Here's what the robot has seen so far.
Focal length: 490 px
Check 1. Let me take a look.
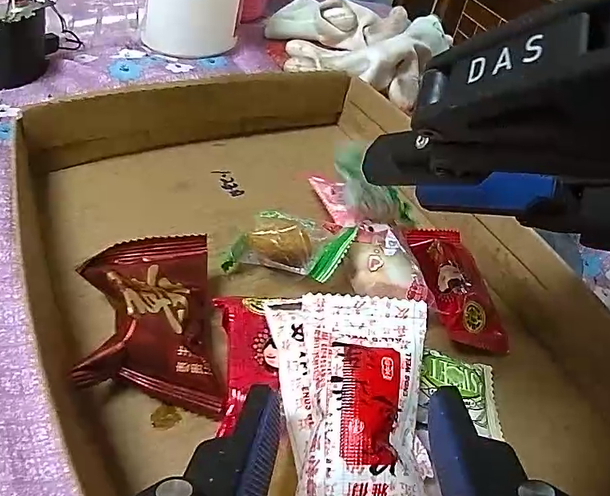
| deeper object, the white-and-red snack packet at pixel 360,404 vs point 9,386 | Point 9,386. |
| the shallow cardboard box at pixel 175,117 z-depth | 259 millimetres. |
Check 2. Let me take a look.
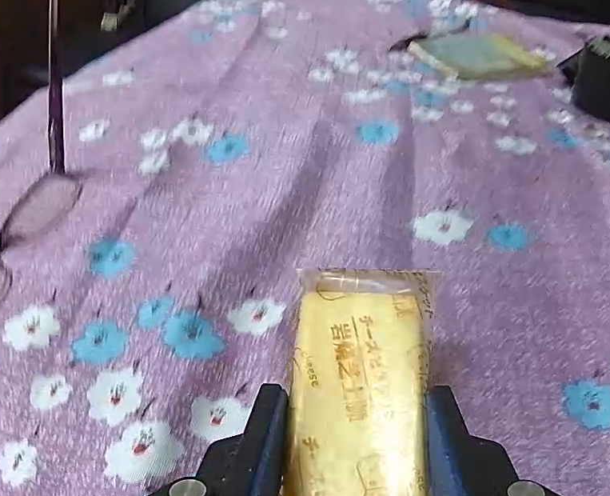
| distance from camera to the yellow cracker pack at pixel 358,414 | 113 millimetres. |
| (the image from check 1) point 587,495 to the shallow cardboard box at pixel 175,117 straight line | 274 millimetres. |
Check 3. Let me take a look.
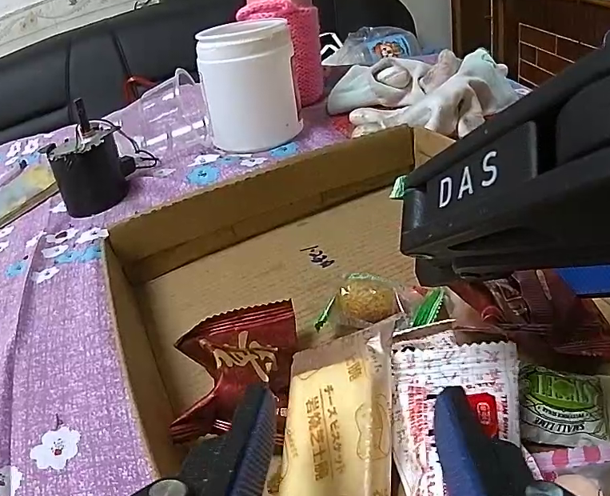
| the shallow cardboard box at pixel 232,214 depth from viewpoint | 280 millimetres. |
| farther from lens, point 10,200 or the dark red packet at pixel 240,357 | Point 10,200. |
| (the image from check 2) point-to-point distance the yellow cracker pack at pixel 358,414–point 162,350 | 85 millimetres. |
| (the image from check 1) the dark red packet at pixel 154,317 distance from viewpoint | 152 millimetres. |
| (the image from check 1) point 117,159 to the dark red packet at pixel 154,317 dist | 134 millimetres. |
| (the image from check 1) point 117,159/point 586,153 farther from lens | Point 117,159. |
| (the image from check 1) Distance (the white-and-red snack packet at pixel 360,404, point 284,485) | 32 millimetres. |
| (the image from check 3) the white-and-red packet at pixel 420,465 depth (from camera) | 126 millimetres. |
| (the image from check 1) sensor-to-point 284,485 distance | 125 millimetres. |
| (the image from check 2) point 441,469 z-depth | 90 millimetres. |
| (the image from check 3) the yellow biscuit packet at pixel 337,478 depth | 128 millimetres. |
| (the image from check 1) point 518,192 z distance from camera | 153 millimetres. |
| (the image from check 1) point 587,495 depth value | 158 millimetres. |
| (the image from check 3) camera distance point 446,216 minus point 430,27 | -1615 millimetres. |
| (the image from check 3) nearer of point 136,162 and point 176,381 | Point 176,381. |
